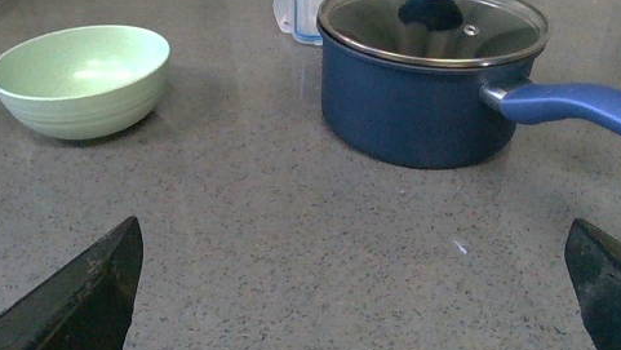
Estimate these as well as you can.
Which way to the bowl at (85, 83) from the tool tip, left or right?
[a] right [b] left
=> b
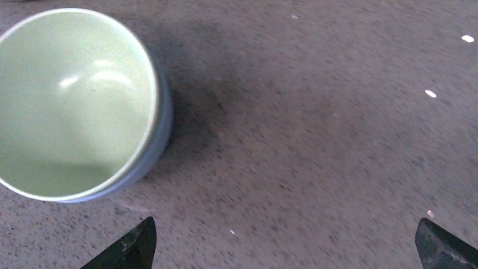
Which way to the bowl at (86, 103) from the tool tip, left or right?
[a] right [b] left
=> b
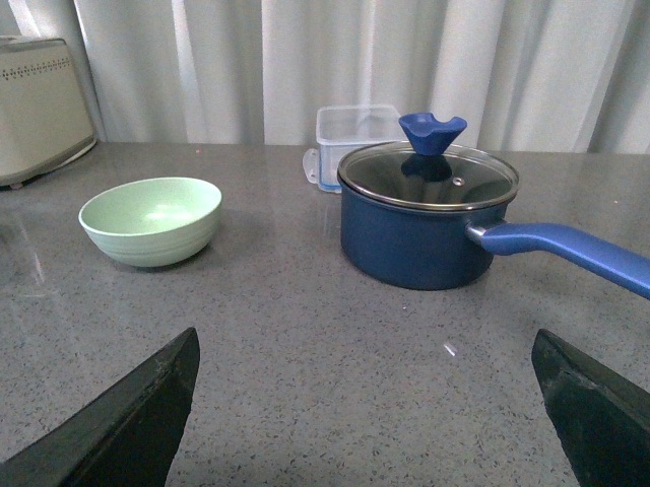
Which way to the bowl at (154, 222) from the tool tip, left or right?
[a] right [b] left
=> b
